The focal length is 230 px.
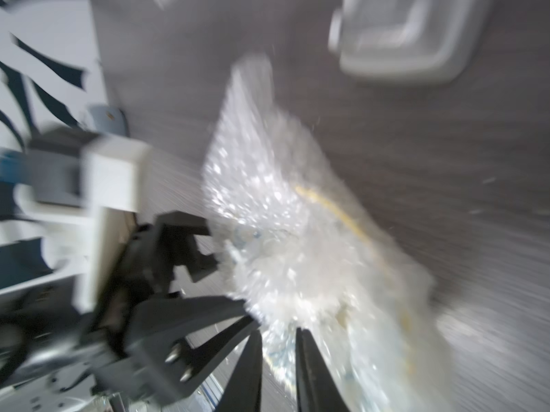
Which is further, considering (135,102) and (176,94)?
(135,102)

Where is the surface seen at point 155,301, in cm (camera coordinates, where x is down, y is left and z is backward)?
(5.0, 6.7, -13.4)

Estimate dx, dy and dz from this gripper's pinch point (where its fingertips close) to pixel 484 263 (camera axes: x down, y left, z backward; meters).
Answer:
(-0.025, -0.094, -0.010)

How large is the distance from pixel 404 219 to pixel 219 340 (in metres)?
0.131

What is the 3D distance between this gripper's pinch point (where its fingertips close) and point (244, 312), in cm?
5.1

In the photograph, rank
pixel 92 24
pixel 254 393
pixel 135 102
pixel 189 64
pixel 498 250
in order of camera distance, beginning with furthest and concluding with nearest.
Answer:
pixel 92 24, pixel 135 102, pixel 189 64, pixel 498 250, pixel 254 393

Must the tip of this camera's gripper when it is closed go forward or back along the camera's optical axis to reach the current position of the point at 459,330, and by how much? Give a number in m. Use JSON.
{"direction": "forward", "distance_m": 0.023}

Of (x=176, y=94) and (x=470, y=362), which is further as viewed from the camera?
(x=176, y=94)

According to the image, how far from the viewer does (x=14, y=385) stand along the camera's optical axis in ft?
0.477

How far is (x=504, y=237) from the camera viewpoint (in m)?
0.097

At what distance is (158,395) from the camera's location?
0.444 feet

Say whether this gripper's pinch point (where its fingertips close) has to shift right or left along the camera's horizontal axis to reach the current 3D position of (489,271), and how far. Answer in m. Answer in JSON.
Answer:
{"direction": "right", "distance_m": 0.096}

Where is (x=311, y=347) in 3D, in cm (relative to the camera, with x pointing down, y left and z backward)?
(4.6, -1.3, -8.0)

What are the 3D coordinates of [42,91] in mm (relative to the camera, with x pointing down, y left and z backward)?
(-225, 485, -511)

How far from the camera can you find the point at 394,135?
122mm

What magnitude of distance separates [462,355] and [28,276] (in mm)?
806

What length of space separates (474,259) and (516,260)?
0.048 ft

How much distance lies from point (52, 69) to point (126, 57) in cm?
23.6

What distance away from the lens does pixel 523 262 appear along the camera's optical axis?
95mm

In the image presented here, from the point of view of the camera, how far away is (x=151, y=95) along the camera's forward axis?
0.356 m

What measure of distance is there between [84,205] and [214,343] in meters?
0.102

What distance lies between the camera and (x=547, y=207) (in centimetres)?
8.6

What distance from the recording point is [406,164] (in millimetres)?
121

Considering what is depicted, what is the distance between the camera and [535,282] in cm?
9.3

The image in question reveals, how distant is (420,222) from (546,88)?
0.221 ft

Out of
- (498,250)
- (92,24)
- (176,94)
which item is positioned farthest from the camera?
(92,24)

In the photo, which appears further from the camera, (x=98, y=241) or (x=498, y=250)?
(x=98, y=241)
